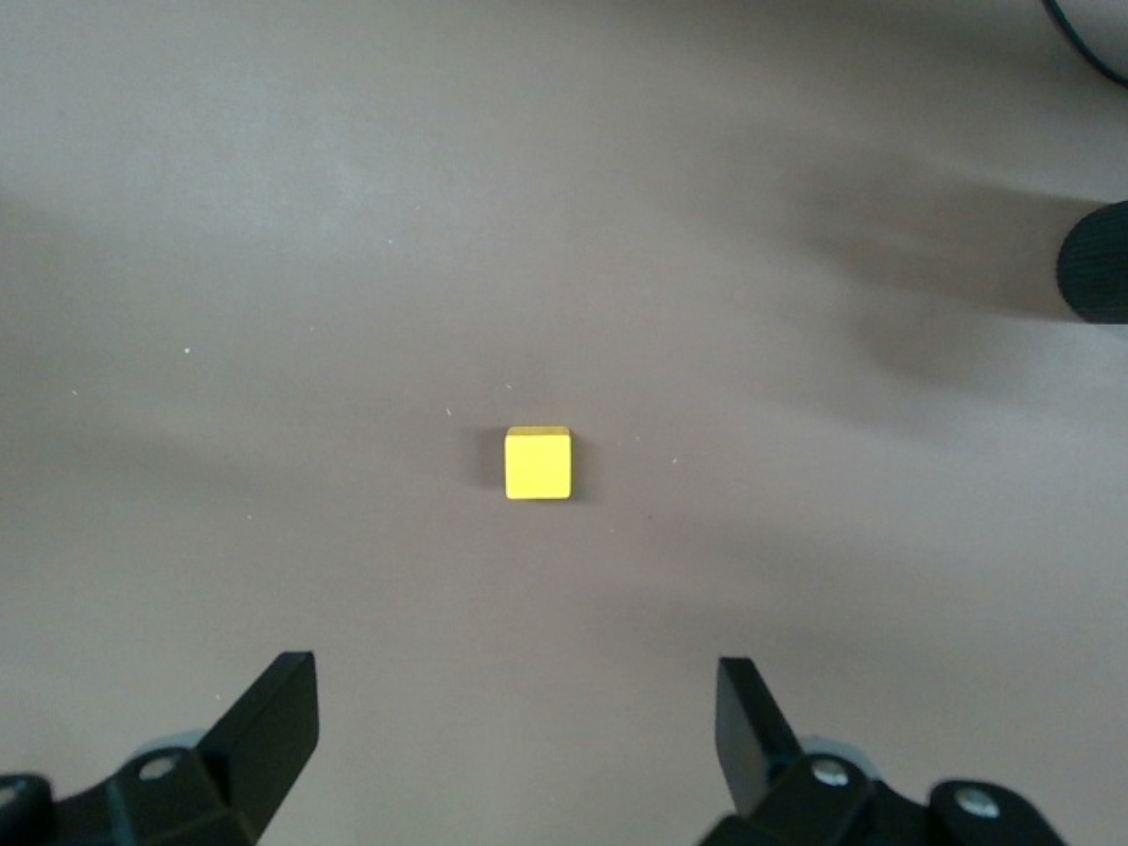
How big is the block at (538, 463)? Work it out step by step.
True size ≈ 5.5 cm
Edge pixels: (538, 427), (538, 499)
Apparent size = 499 - 427 = 72 px
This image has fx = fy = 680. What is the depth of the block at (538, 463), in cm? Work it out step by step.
Distance from the camera = focal length · true size / apparent size = 680 · 5.5 / 72 = 51.9 cm
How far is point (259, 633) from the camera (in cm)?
59.4
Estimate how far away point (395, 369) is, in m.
0.560
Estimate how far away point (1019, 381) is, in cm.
56.2
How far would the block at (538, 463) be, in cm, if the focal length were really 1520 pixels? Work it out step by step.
Distance from the camera = focal length · true size / apparent size = 1520 · 5.5 / 72 = 116.1 cm
